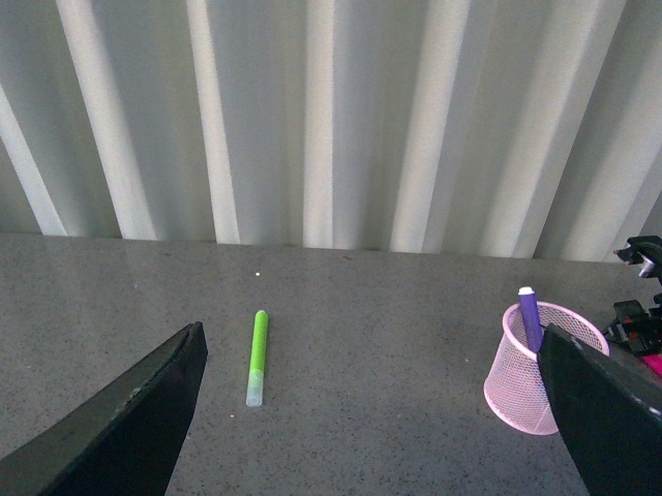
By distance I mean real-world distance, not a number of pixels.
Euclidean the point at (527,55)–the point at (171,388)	24.4 in
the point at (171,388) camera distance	3.2 in
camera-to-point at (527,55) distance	21.4 in
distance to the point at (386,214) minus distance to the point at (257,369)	9.3 in
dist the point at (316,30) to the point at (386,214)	11.5 in
